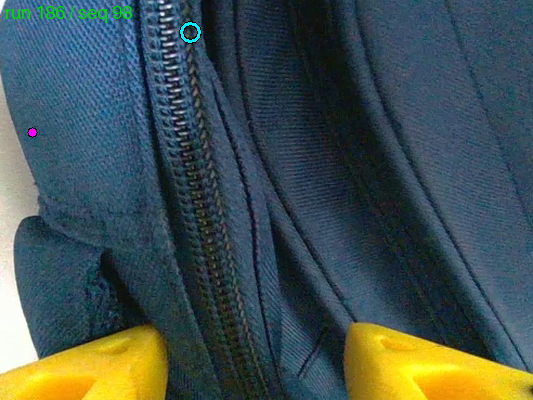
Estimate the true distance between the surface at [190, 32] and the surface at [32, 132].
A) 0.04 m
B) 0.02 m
A
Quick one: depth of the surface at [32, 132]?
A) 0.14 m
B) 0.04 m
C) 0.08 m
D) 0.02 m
C
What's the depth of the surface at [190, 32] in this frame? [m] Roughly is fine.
0.06 m
